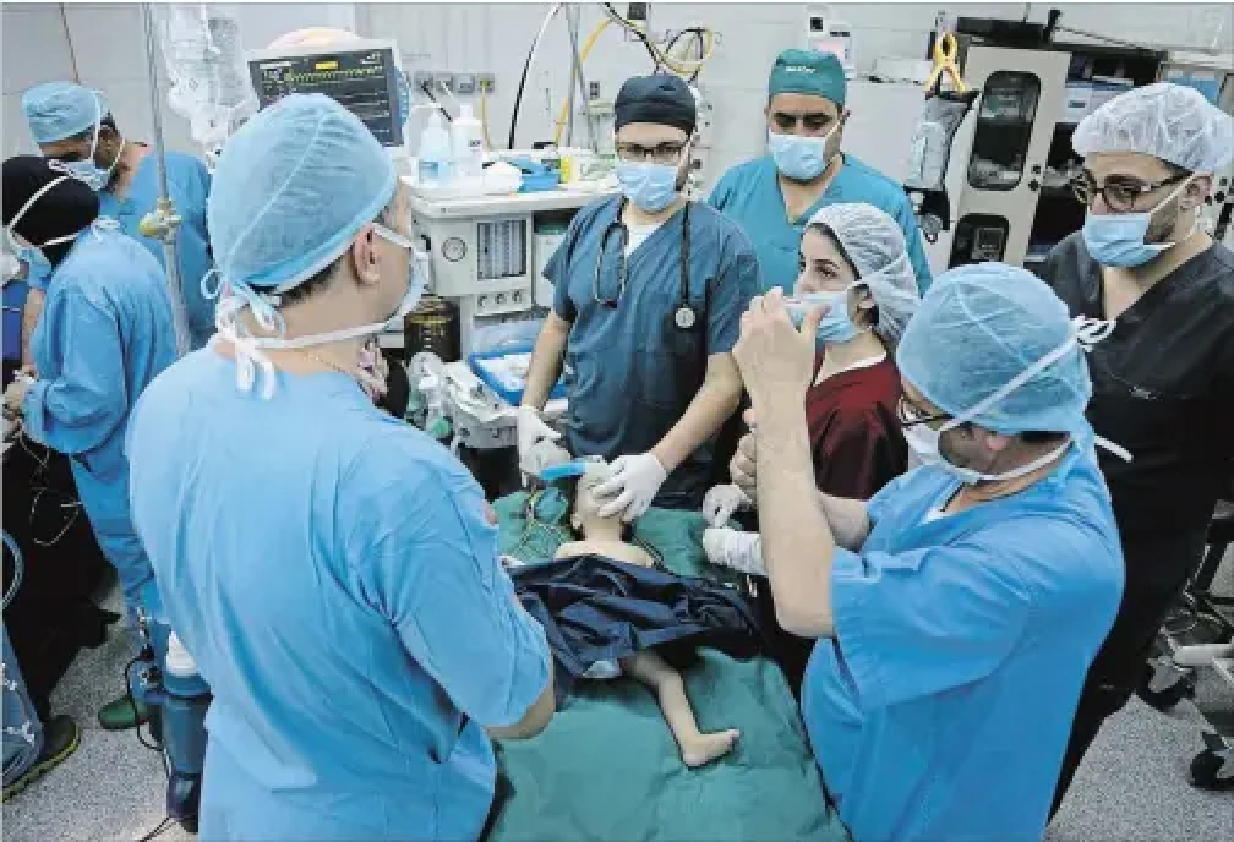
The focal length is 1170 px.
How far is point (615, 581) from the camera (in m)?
1.622
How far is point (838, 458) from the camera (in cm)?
160.5
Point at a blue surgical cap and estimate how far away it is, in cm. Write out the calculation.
Position in the image: (295, 192)
Endpoints: (224, 280), (356, 118)
Apparent size = √((356 - 224)² + (280 - 118)²) = 209 px
Actual size ≈ 20.2 cm
Depth = focal length · actual size / apparent size = 1170 · 20.2 / 209 = 113.1 cm
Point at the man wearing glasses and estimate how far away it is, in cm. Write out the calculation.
Position in the image: (642, 316)
Endpoints: (628, 517), (662, 77)
Apparent size = √((662 - 628)² + (517 - 77)²) = 441 px
Actual size ≈ 74.2 cm
Depth = focal length · actual size / apparent size = 1170 · 74.2 / 441 = 196.9 cm
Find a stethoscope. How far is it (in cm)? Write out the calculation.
Position in the image: (684, 302)
Endpoints: (601, 238), (696, 314)
Apparent size = √((696 - 601)² + (314 - 238)²) = 122 px
Actual size ≈ 20.1 cm
Depth = focal length · actual size / apparent size = 1170 · 20.1 / 122 = 192.8 cm
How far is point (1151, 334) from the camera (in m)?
1.720
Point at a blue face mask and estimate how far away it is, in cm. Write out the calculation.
Position in the image: (1125, 236)
Endpoints: (1088, 250), (1188, 182)
Apparent size = √((1188 - 1088)² + (250 - 182)²) = 121 px
Actual size ≈ 17.9 cm
Depth = focal length · actual size / apparent size = 1170 · 17.9 / 121 = 173.1 cm
